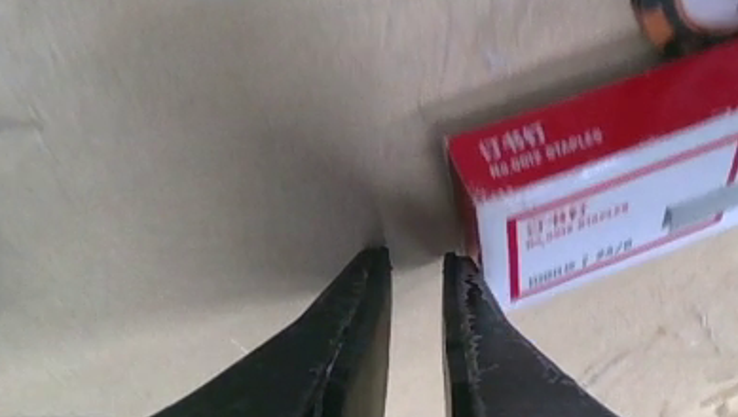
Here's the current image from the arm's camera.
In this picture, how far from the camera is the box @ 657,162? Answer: Roughly 0.126 meters.
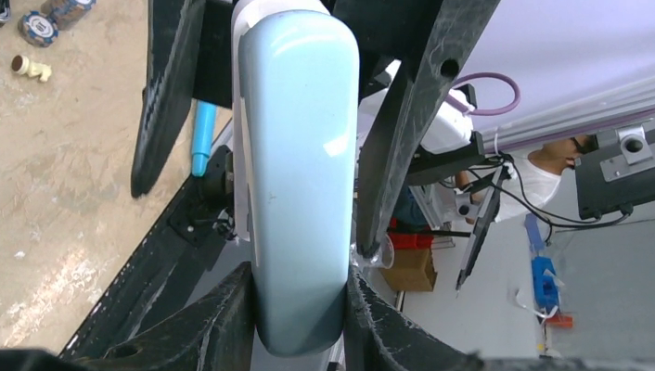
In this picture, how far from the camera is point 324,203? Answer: Roughly 0.108 meters.
